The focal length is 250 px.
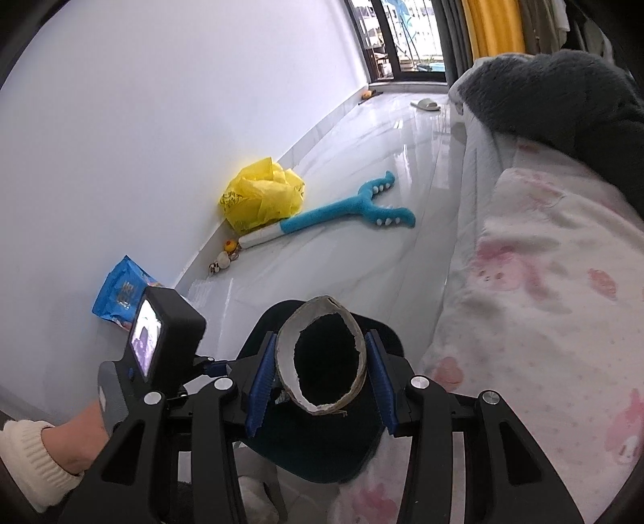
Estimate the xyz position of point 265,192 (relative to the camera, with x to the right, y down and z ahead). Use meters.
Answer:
(-0.200, -0.284, 0.832)

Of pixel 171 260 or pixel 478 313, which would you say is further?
pixel 171 260

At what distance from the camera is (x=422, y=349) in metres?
0.52

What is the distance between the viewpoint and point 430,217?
28.85 inches

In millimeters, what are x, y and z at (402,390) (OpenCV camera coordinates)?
(27, 40, 74)

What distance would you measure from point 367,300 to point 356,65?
1.91 m

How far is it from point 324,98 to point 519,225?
153.5 centimetres

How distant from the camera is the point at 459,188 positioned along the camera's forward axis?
0.77 m

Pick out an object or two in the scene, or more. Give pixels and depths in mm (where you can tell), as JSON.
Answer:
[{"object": "yellow bag", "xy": [261, 197], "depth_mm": 829}, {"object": "torn cardboard ring", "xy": [322, 358]}]

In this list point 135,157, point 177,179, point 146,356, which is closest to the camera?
point 146,356

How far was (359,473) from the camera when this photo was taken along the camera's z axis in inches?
8.02

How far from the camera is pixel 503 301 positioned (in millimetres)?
124

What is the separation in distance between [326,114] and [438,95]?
36.20 inches

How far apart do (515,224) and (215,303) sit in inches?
32.92

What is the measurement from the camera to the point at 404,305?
60.0 cm

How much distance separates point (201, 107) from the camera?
696mm

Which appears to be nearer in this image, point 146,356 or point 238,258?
point 146,356

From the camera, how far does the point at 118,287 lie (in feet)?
1.87
